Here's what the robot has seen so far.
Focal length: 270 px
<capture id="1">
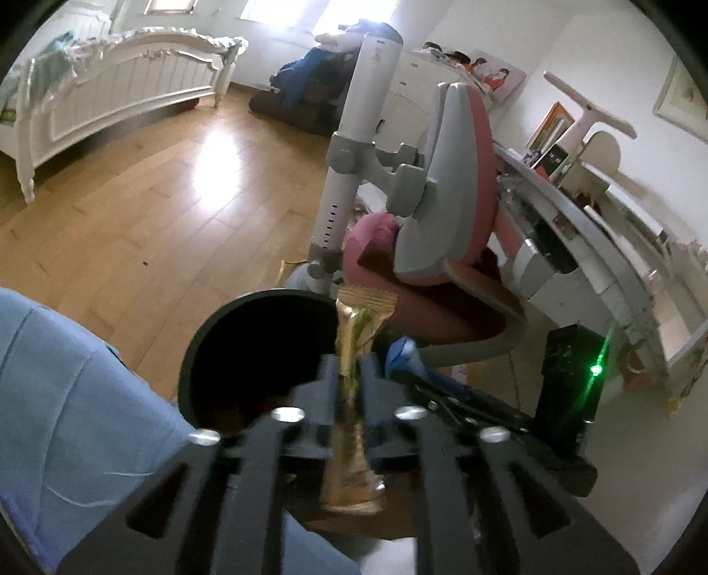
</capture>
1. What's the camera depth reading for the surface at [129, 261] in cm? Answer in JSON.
{"result_cm": 69.4}
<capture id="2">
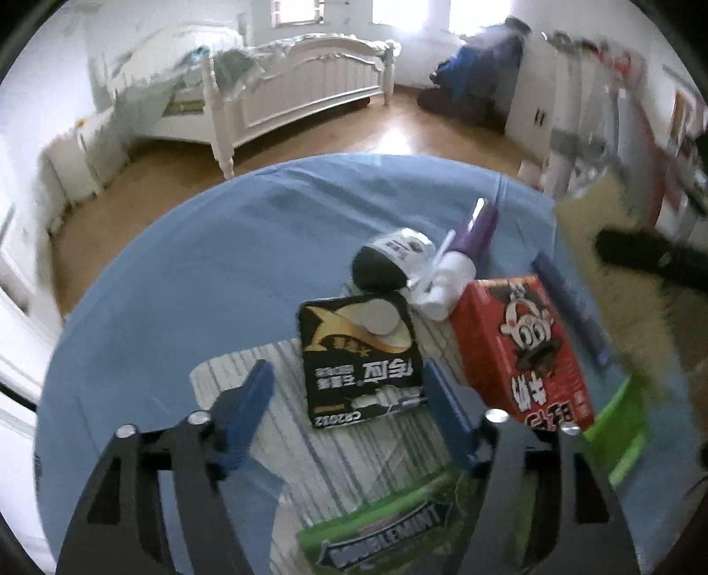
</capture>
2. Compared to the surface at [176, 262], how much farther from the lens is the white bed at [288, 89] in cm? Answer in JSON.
{"result_cm": 108.0}
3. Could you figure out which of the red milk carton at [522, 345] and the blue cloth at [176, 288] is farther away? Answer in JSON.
{"result": "blue cloth"}
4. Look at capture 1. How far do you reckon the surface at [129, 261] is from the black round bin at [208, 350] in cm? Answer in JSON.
{"result_cm": 73.9}
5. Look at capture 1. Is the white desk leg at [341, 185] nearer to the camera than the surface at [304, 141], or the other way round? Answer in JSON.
{"result": "white desk leg at [341, 185]"}
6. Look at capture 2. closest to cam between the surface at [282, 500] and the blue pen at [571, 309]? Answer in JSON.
{"result": "surface at [282, 500]"}
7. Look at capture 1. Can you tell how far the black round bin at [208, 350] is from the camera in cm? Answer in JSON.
{"result_cm": 27.0}
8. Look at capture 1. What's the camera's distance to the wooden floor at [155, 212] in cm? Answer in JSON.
{"result_cm": 86.5}
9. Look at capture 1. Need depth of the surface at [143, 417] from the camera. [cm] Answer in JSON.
{"result_cm": 10.4}
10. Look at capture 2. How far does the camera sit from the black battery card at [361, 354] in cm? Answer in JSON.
{"result_cm": 11.5}
